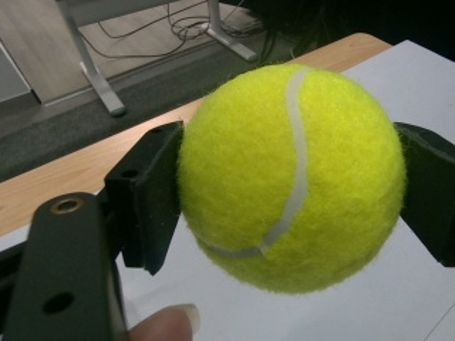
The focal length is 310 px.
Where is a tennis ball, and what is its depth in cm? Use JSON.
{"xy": [290, 171], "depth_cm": 7.8}
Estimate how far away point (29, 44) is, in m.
1.843
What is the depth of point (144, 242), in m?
0.080
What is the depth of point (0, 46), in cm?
131.6
